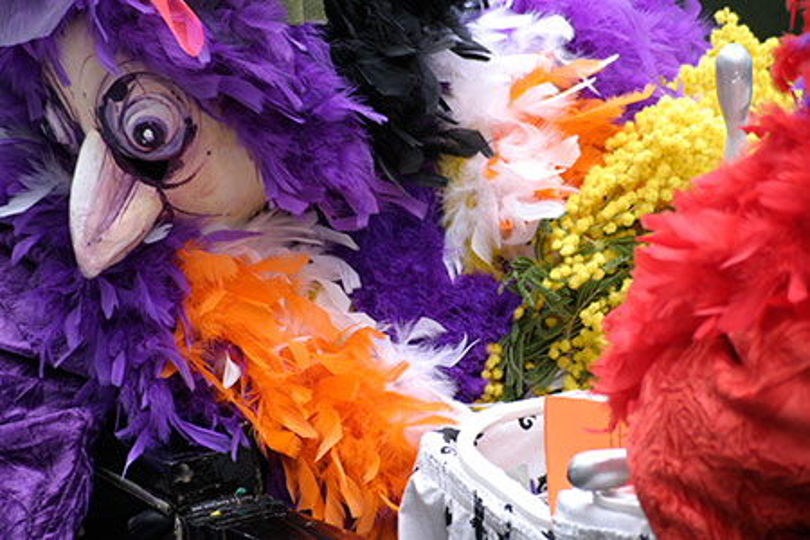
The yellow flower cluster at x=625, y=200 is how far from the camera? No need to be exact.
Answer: 1.5 metres.
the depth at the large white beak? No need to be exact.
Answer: 1.4 metres.
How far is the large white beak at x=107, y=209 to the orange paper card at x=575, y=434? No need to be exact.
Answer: 0.5 metres.
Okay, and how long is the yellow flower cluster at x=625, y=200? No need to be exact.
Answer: 0.4 metres.
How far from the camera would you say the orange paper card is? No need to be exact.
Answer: 1.2 metres.
